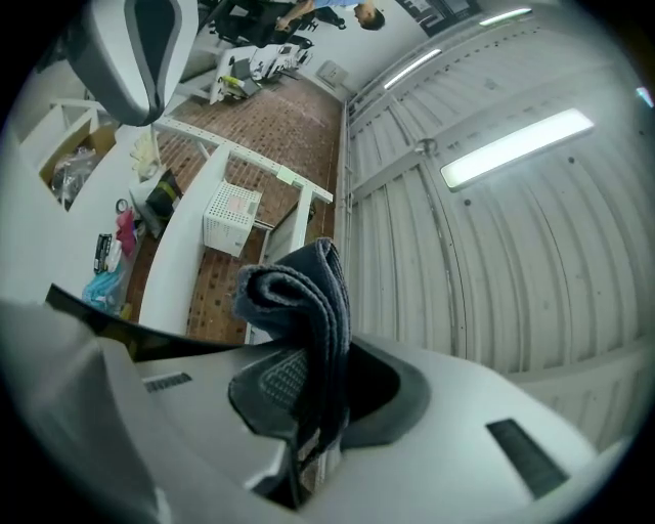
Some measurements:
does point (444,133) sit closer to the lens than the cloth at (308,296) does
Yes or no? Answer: no
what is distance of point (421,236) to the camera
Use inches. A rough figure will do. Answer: 50 in or so.
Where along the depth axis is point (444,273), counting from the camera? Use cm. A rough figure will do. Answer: Somewhere near 103 cm.
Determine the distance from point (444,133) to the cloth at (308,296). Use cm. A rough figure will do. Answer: I get 191 cm.
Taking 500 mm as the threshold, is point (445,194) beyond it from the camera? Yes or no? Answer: yes
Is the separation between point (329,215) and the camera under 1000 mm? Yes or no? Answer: no
